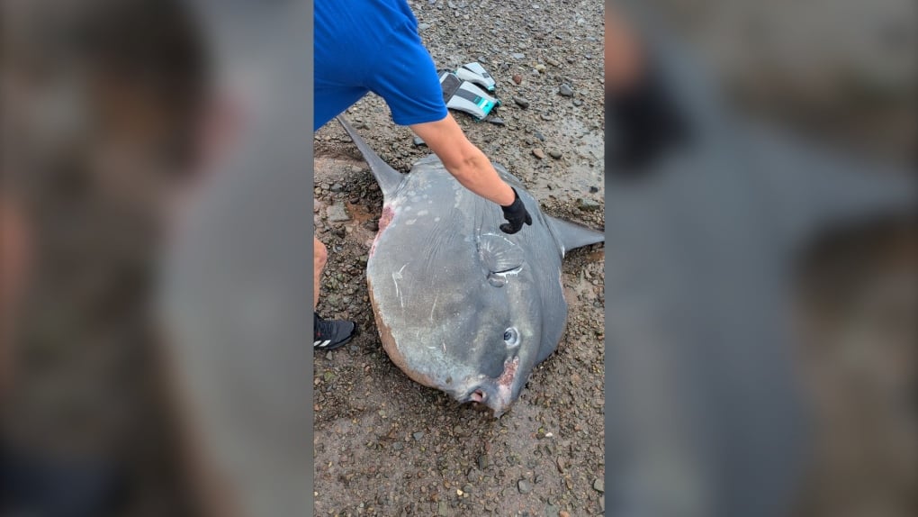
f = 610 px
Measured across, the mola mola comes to 0.86 m.
